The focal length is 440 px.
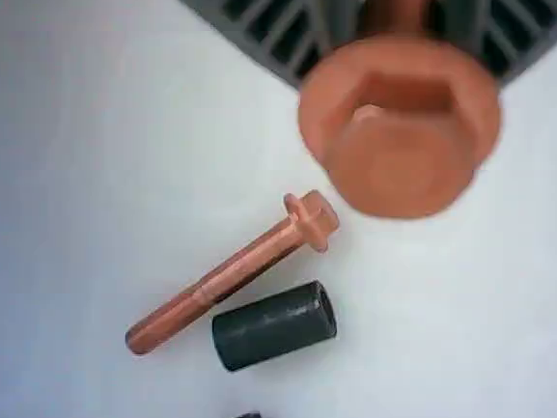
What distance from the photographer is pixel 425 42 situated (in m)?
0.062

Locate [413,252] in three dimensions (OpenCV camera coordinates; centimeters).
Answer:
(9.0, 2.9, 29.3)

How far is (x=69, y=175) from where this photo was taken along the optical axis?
27.1 centimetres

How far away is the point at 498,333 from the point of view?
302 millimetres

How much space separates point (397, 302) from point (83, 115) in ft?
0.766

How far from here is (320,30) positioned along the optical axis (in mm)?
64

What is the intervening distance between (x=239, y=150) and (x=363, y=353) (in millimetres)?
157

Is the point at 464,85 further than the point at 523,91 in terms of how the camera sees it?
No

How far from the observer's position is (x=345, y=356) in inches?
11.60

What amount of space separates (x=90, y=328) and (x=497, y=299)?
267 millimetres

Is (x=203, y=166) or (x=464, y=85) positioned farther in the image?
(x=203, y=166)

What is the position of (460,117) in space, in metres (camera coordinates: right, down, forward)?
(0.026, -0.013, 0.063)

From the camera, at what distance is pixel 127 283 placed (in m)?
0.280

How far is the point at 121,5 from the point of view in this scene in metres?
0.265

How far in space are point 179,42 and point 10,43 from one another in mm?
100

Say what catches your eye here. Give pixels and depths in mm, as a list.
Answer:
- held bolt (400, 128): 61 mm

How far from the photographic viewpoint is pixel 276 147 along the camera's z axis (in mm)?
280
